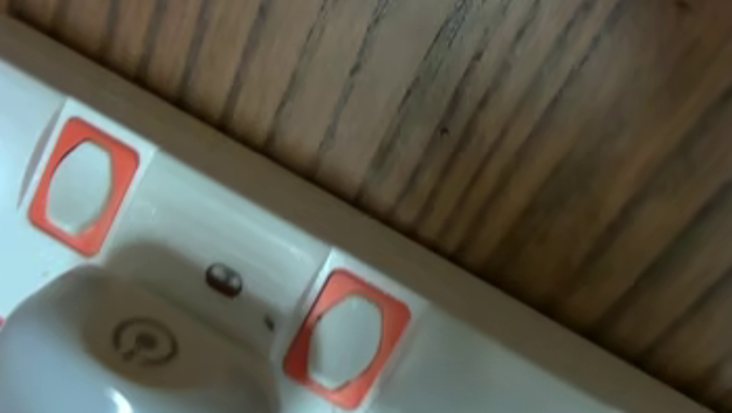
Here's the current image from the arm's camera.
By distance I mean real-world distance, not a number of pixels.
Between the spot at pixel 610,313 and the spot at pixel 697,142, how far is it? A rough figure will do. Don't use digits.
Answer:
Three centimetres
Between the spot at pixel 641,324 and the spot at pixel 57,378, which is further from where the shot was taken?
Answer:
The spot at pixel 641,324
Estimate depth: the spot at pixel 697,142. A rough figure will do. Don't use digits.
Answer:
Eleven centimetres
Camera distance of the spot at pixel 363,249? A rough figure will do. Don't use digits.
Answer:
Twelve centimetres
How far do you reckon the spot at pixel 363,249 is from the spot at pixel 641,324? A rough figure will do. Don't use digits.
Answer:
Five centimetres
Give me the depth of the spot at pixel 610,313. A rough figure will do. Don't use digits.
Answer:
Twelve centimetres
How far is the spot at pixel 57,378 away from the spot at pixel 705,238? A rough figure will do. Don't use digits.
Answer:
Ten centimetres
